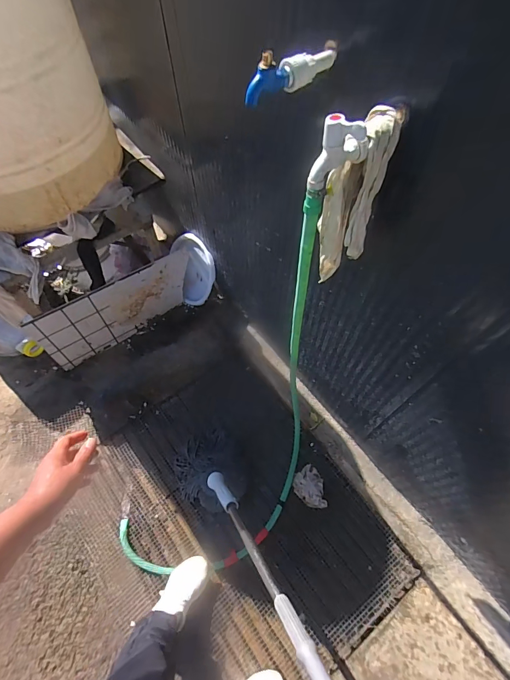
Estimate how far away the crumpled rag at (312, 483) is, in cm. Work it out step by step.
Opposite edges: (309, 463), (309, 508)
Actual size ~ 15.7 cm
Size in pixels = 508 - 463 = 45 px
Focal length ~ 360 px
Depth = focal length * actual size / size in pixels = 360 * 15.7 / 45 = 125.6 cm
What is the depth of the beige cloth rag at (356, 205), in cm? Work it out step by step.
Opposite edges: (381, 104), (323, 282)
Actual size ~ 30.5 cm
Size in pixels = sqrt((381 - 323)**2 + (282 - 104)**2) = 187 px
Depth = focal length * actual size / size in pixels = 360 * 30.5 / 187 = 58.7 cm
